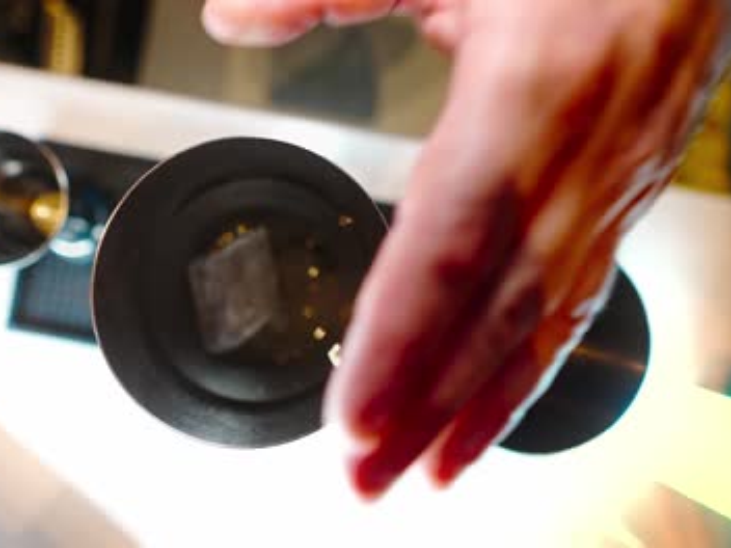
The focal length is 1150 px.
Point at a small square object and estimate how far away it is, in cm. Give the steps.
Position in the image: (235, 291)
Edge pixels: (217, 351), (254, 229)
Apparent size = √((254 - 217)² + (351 - 229)²) = 127 px
True size ≈ 4.8 cm
Depth = focal length × true size / apparent size = 1150 × 4.8 / 127 = 43.5 cm
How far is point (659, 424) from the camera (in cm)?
45.4
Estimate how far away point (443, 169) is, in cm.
34.8
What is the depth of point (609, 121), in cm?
37.0
